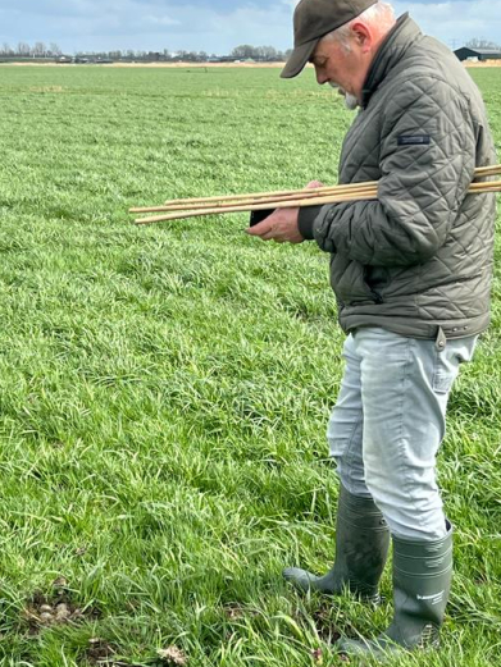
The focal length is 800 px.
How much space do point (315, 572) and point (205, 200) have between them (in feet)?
5.93

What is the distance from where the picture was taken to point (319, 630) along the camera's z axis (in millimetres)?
3360

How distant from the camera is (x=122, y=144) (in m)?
21.1

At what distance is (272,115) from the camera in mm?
30367

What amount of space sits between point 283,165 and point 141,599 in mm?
14225

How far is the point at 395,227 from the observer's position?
2.65 meters

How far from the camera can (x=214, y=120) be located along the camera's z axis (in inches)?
1122

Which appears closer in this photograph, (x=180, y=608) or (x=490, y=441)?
(x=180, y=608)

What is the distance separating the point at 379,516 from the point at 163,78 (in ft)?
232

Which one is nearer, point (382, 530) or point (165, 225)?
point (382, 530)

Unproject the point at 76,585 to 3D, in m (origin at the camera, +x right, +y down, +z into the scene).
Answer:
(-0.79, 1.14, 3.58)

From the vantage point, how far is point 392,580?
3285 millimetres

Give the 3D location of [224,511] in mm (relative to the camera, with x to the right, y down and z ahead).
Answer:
(-133, 920, 4126)

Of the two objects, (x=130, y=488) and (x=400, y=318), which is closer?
(x=400, y=318)

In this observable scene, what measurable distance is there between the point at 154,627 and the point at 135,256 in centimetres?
634

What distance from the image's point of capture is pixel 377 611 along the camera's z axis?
11.2ft

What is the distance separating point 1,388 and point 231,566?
259cm

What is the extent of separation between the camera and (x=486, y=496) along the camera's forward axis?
4240 millimetres

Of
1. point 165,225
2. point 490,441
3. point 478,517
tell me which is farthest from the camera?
point 165,225

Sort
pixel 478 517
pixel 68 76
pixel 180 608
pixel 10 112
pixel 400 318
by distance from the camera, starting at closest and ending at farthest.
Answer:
pixel 400 318 < pixel 180 608 < pixel 478 517 < pixel 10 112 < pixel 68 76

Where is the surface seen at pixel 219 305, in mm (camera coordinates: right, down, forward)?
(-294, -266, 7645)

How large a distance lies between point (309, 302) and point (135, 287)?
1.82m

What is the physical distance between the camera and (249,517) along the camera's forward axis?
4110mm
